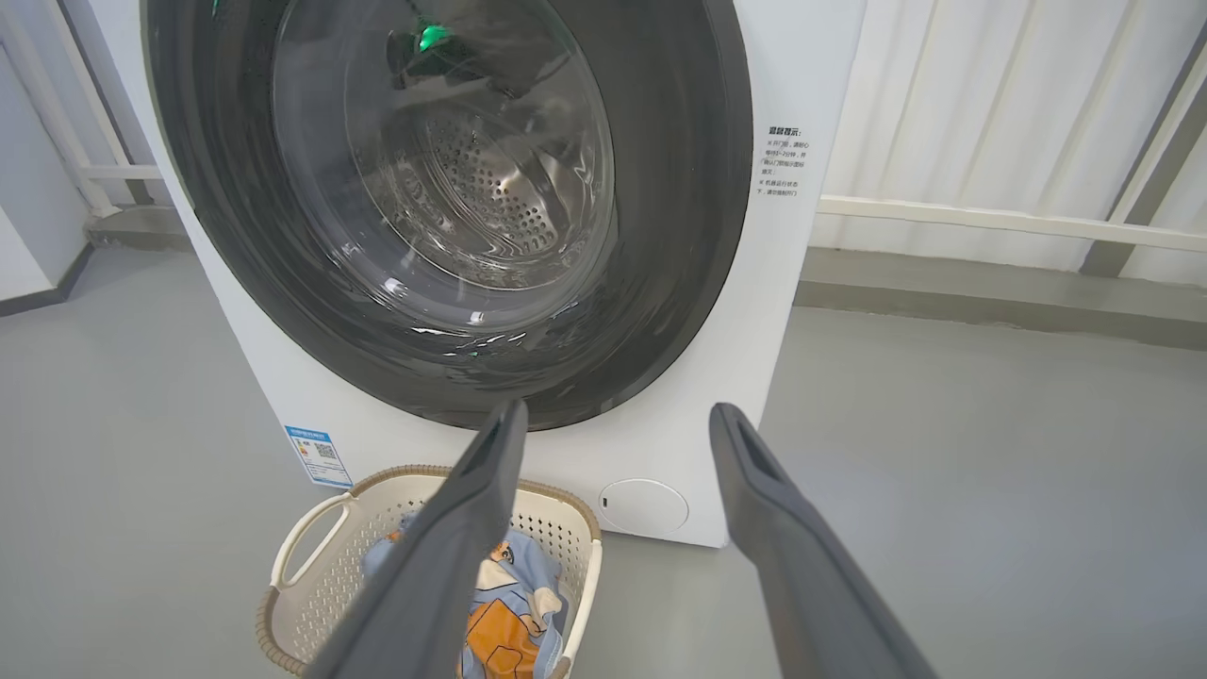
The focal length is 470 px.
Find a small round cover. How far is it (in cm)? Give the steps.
Position in the image: (643, 504)
Opposite edges: (597, 501), (688, 513)
Span in pixels = √((688 - 597)² + (513 - 501)²) = 92 px
Real span ≈ 10.5 cm
Depth = focal length · real span / span in pixels = 470 · 10.5 / 92 = 53.6 cm
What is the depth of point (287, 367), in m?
0.518
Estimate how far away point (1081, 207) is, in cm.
101.8
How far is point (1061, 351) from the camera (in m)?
0.992
